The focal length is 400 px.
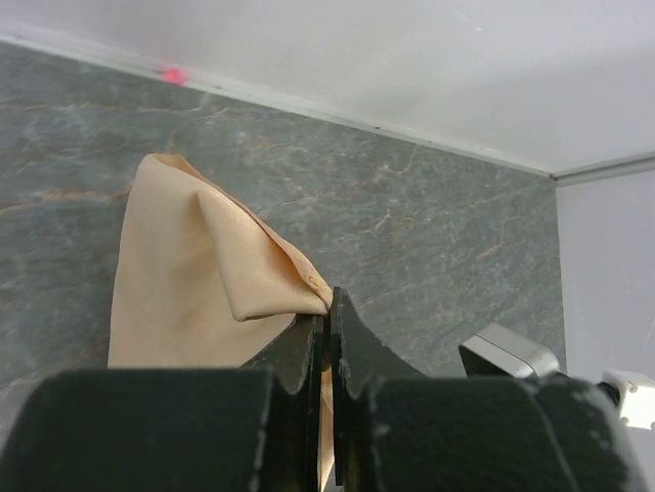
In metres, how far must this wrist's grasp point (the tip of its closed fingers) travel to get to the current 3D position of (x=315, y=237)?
0.319

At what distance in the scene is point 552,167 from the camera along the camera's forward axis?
2.612 ft

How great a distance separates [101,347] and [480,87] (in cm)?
46.3

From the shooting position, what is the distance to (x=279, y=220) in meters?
0.439

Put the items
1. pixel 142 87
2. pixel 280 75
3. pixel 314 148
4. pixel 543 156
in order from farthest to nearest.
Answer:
pixel 543 156 → pixel 314 148 → pixel 280 75 → pixel 142 87

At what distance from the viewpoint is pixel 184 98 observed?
0.386 metres

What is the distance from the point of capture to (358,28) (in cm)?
33.5

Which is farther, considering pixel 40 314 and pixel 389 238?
pixel 389 238

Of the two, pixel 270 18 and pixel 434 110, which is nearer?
pixel 270 18

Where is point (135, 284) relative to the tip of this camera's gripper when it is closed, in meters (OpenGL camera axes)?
(-0.100, 0.000, -0.056)

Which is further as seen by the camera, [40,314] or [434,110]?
[434,110]

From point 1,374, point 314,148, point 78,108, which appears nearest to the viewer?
point 1,374

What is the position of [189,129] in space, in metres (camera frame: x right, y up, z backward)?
(-0.139, 0.114, -0.387)

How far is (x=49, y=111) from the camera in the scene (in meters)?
0.320

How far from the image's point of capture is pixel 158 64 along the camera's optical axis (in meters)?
0.371

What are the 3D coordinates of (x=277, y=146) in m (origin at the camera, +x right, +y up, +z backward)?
(-0.062, 0.112, -0.444)

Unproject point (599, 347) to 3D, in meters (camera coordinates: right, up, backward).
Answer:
(0.523, -0.197, -0.779)

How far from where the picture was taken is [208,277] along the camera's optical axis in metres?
0.181

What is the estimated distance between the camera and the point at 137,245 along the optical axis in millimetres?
199

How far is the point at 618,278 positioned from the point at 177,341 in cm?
84.5

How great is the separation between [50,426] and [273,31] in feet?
1.187

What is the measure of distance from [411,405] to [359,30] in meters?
0.362

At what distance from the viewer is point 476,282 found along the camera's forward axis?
644mm

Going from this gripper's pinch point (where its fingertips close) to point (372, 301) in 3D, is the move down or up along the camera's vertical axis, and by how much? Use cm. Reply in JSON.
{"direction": "down", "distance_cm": 5.0}

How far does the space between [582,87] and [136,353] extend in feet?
1.715

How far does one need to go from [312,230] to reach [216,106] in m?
0.166

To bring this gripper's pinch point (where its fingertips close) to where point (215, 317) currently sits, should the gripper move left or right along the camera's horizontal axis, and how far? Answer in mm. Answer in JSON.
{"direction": "left", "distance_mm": 50}
